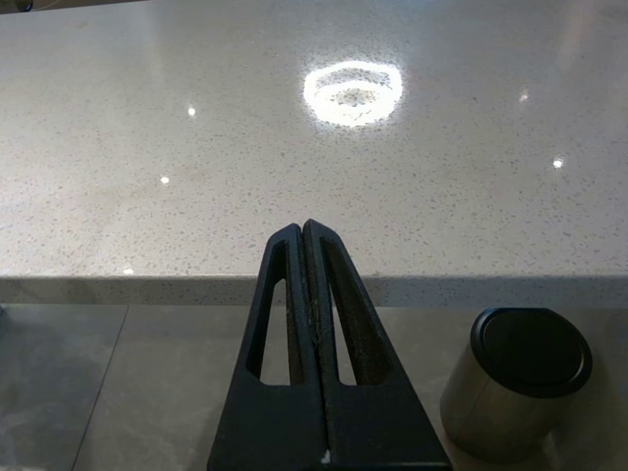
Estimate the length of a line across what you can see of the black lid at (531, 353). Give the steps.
Physical size ≈ 20.0 cm
Endpoints: (473, 353), (590, 353)
Size in pixels = 590 − 473 = 117 px
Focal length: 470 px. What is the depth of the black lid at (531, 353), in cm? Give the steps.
Distance = focal length × physical size ÷ size in pixels = 470 × 20.0 ÷ 117 = 80.3 cm
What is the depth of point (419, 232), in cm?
34.9
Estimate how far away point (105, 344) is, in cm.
128.0
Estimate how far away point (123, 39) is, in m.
0.66
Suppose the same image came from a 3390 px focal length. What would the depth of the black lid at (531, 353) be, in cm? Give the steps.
Distance = focal length × physical size ÷ size in pixels = 3390 × 20.0 ÷ 117 = 579.5 cm
